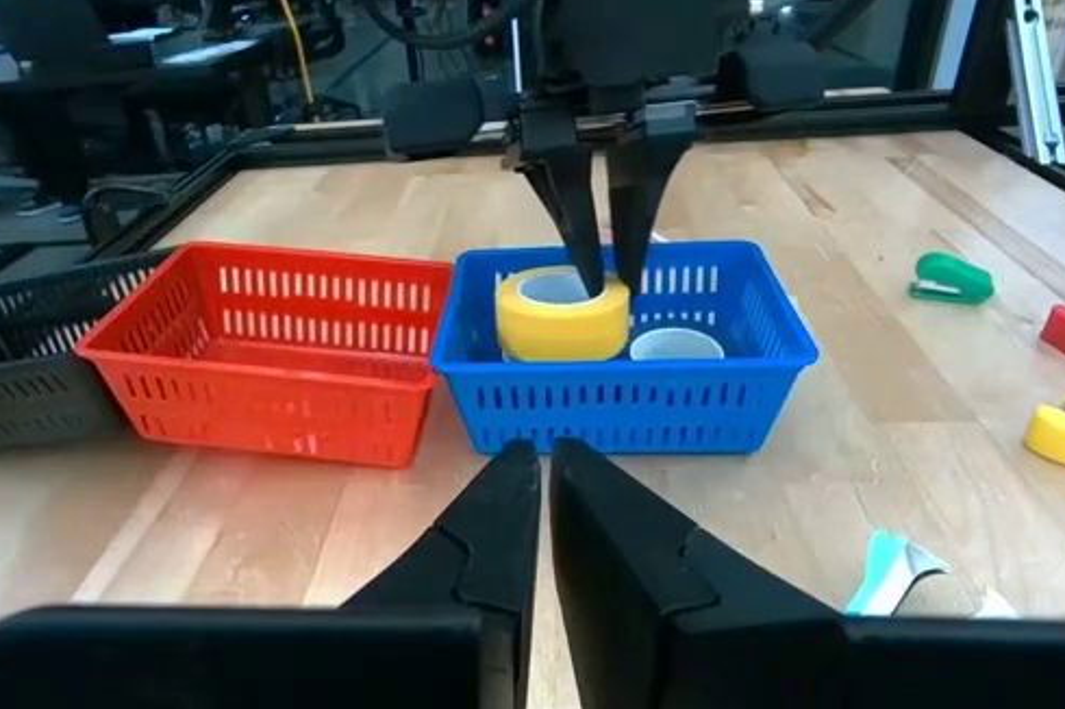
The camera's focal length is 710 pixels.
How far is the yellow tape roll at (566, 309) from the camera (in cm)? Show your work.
Real span ≈ 6.2 cm
Edges: (496, 313), (629, 313)
Span in the image = 629 - 496 = 133 px
Distance = focal length * real span / span in the image = 710 * 6.2 / 133 = 33.1 cm
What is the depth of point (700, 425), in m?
0.296
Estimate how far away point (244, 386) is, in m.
0.294
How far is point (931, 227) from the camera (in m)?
0.491
